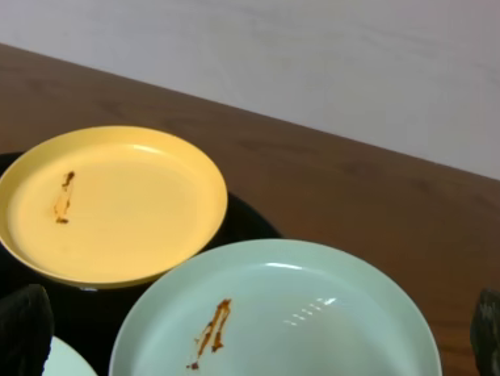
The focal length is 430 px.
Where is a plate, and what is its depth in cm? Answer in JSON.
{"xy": [276, 324], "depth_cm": 28.5}
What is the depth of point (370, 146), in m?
0.544
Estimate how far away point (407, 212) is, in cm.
43.2
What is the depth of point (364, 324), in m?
0.284
